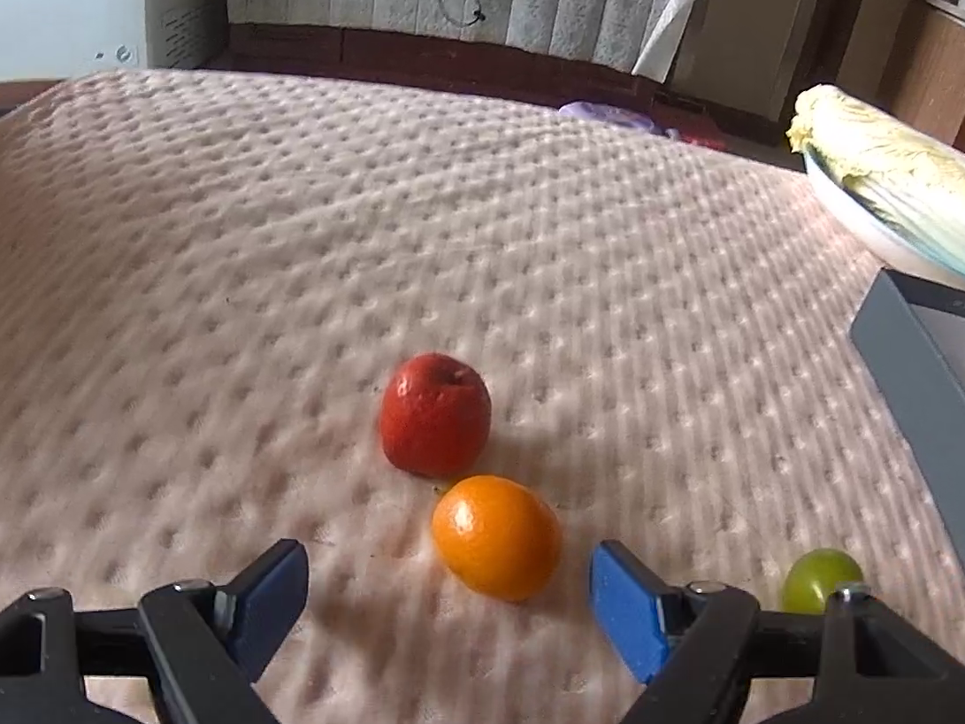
Edge to edge, the red fruit at (434, 417) spans 32 mm.
The z-distance from the camera to the greenish fruit at (823, 569) is 163 mm.
Looking at the cabbage at (950, 205) and the red fruit at (434, 417), the camera sits closer to the red fruit.
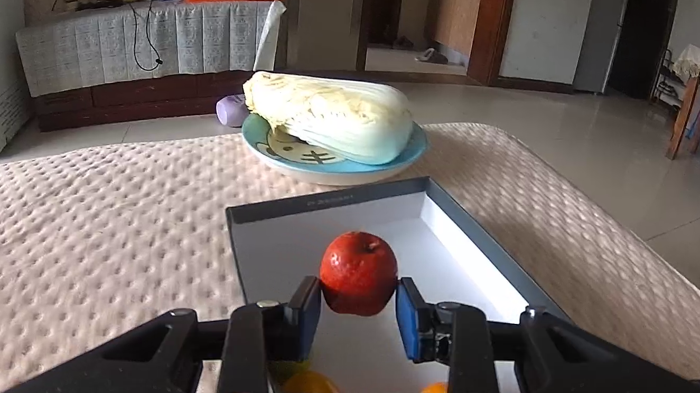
Edge to edge, the red apple at (358, 272) spans 29 mm.
The z-distance from the camera to the red apple at (358, 272) is 139 mm.
